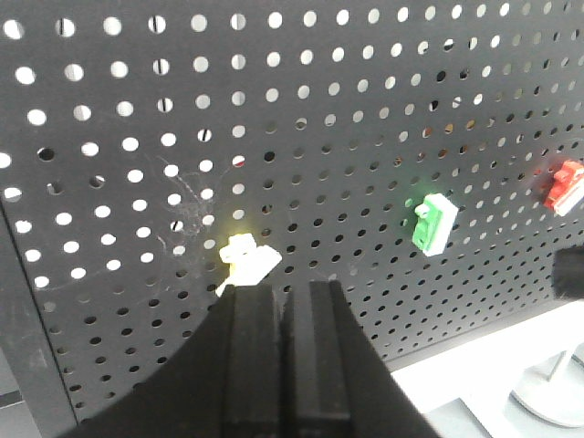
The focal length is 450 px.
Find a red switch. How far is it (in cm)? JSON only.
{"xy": [567, 192], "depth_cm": 32.2}
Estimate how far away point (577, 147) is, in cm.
33.4
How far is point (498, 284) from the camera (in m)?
0.38
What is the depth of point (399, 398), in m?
0.07
